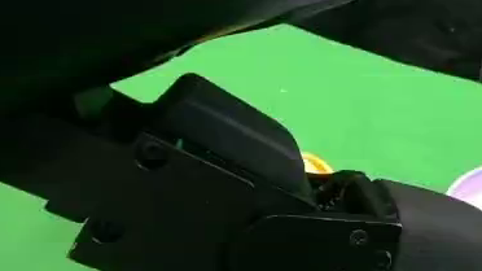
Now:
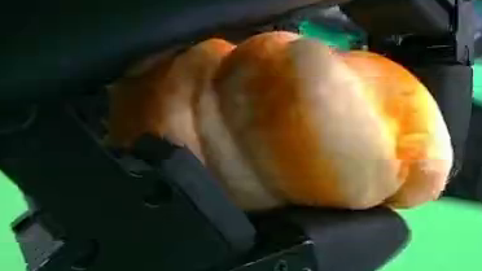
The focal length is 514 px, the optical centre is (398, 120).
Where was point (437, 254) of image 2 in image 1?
[453, 122]
